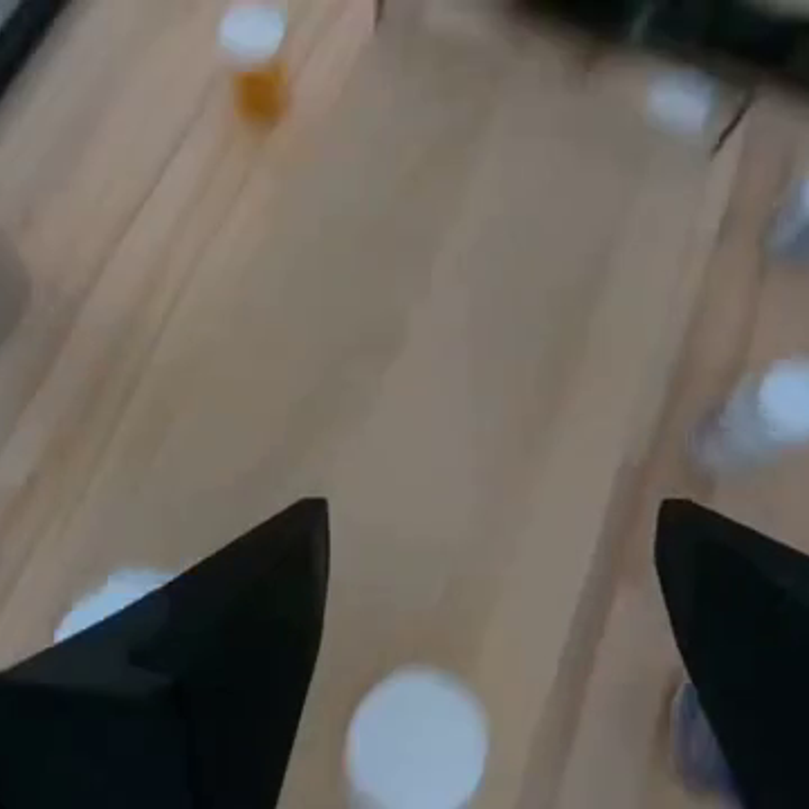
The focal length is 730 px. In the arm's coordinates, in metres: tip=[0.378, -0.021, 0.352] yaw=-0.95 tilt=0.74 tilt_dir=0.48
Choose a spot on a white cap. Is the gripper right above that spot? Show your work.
White cap: pixel (419, 720)
Spot straight below the gripper: (396, 641)
Gap right in the image ≈ 0.003 m
Gap up in the image ≈ -0.029 m
Image right, in the arm's axes = (cos(yaw), sin(yaw)) = (cos(-0.95), sin(-0.95)) = (0.582, -0.813)
Image up, in the arm's axes = (-sin(yaw), cos(yaw)) = (0.813, 0.582)
Move = gap right × image right + gap up × image up = 0.003 × (0.582, -0.813) + (-0.029) × (0.813, 0.582) = (-0.022, -0.019) m
Target = tip + move = (0.378, -0.021) + (-0.022, -0.019) = (0.356, -0.040) m
Distance to move = √((-0.022)² + (-0.019)²) = 0.029 m
Lined up (within 0.02 m)? 0.029 ≥ 0.02, so no
